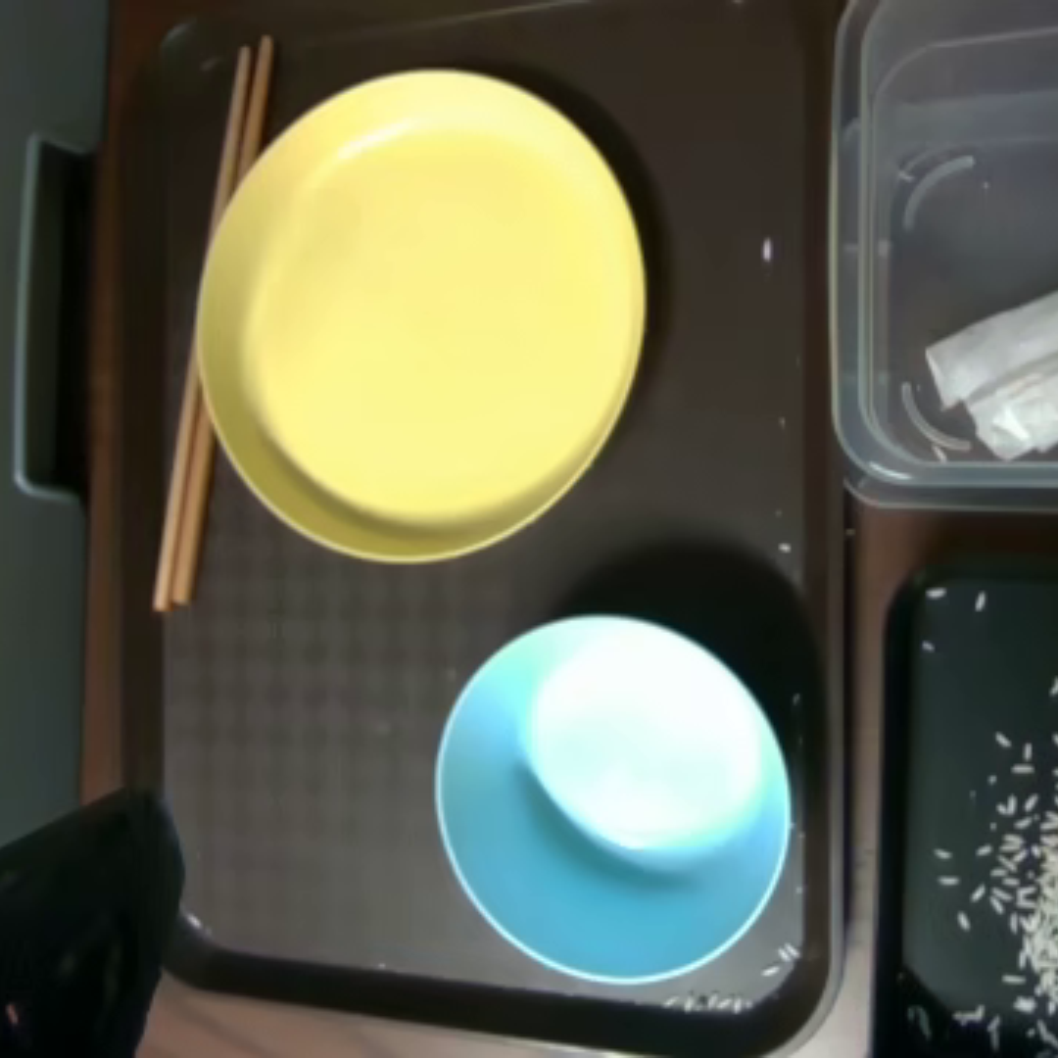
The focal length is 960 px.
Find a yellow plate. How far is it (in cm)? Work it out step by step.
Pixel: (424, 260)
Edge pixels: (421, 72), (421, 559)
Apparent size = 559 - 72 = 487 px
Real size ≈ 18.9 cm
Depth = focal length * real size / apparent size = 960 * 18.9 / 487 = 37.3 cm
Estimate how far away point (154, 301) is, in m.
0.410
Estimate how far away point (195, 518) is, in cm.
40.0
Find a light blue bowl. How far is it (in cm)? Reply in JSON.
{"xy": [621, 921], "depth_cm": 33.4}
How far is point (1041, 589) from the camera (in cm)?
32.1
